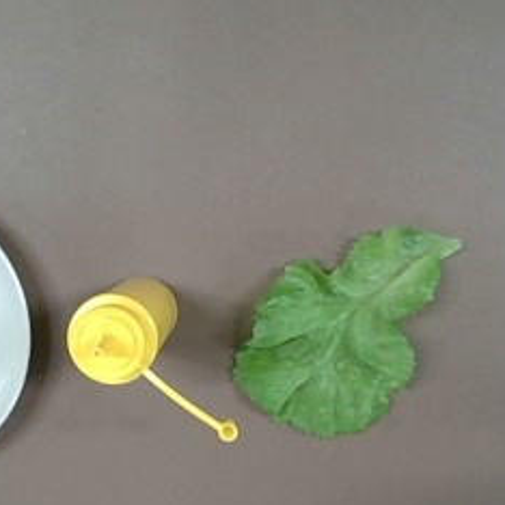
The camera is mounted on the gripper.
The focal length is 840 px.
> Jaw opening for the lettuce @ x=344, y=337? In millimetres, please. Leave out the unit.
104
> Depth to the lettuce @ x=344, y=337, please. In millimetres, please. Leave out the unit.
567
